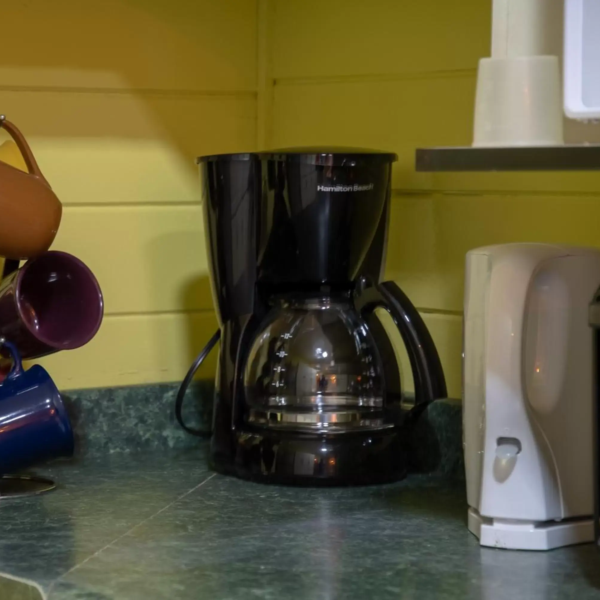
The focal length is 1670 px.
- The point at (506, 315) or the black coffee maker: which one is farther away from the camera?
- Probably the black coffee maker.
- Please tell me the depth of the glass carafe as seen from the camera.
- That's 161 centimetres.
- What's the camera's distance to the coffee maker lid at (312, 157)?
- Around 158 centimetres.
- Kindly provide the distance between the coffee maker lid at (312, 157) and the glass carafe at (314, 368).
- The distance is about 20 centimetres.
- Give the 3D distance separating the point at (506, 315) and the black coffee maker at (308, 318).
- Just about 26 centimetres.
